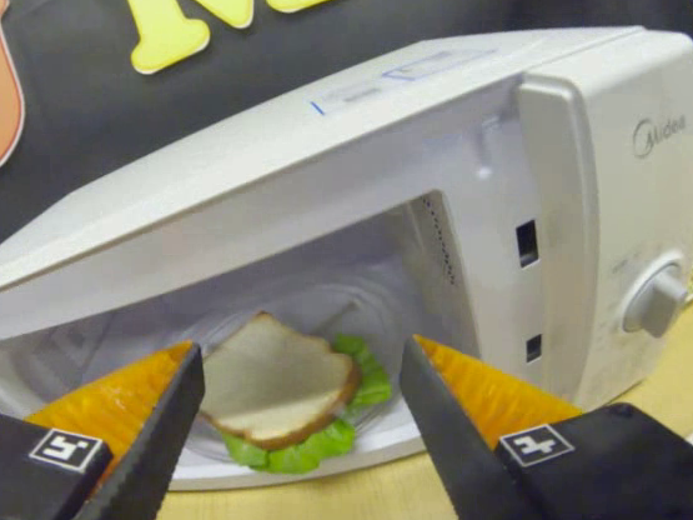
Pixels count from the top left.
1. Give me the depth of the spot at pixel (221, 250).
5.2 inches.
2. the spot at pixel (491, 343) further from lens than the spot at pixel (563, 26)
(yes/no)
No.
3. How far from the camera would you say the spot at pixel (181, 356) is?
5.4 inches.
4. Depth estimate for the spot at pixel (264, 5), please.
16.4 inches.
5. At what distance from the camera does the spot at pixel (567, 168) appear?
4.8 inches.
